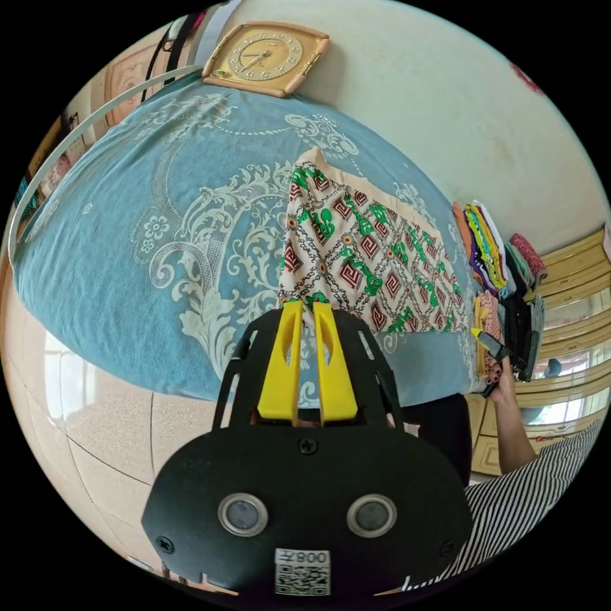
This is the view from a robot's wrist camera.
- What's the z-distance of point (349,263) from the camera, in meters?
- 0.321m
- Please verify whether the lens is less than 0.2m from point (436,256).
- no
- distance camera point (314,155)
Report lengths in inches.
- 12.5in
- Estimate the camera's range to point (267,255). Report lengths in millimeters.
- 262mm
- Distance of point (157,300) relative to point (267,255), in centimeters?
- 17.1cm
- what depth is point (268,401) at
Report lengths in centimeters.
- 6.4cm
